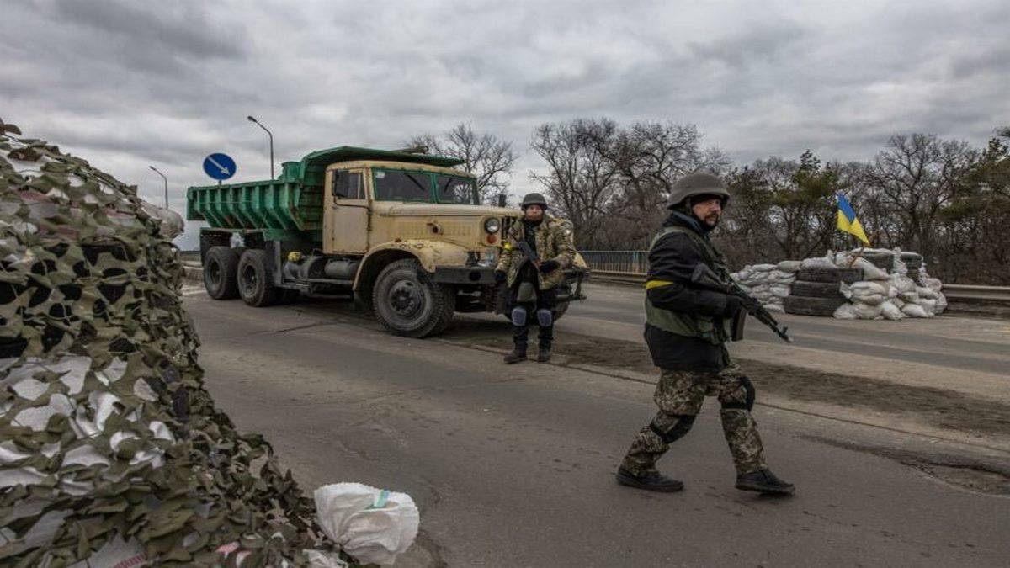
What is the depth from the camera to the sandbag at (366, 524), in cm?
188.2
